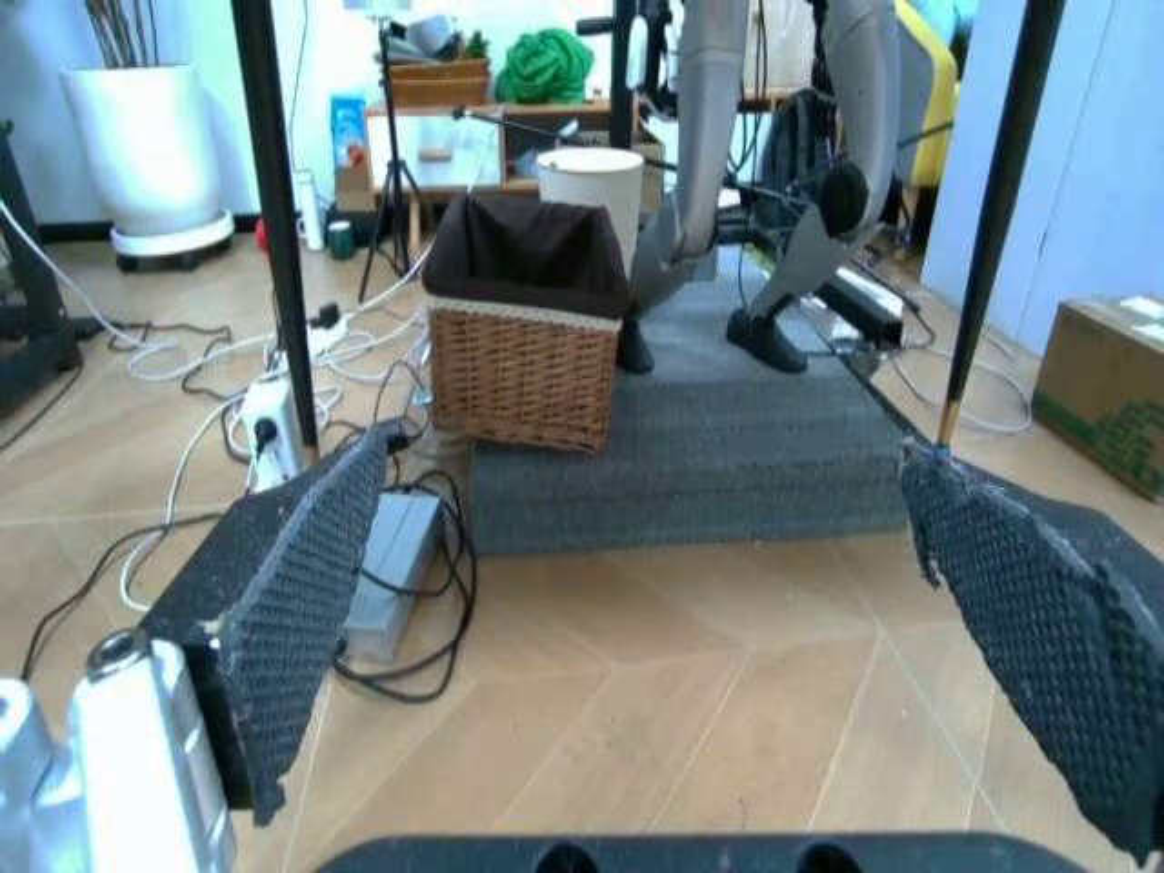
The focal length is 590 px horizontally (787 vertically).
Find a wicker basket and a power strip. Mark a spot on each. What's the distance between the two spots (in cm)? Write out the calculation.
Wicker basket: pixel (522, 373), depth ≈ 95.7 cm
Power strip: pixel (406, 526), depth ≈ 98.8 cm
Difference in the image plane ≈ 27.5 cm
Depth difference = 98.8 - 95.7 = 3.1 cm
Straight-line distance = sqrt(difference in the image plane^2 + depth difference^2) = sqrt(27.5^2 + 3.1^2) = 27.7 cm
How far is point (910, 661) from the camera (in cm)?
84.1
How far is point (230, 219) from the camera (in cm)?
226.8
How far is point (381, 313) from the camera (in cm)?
180.2
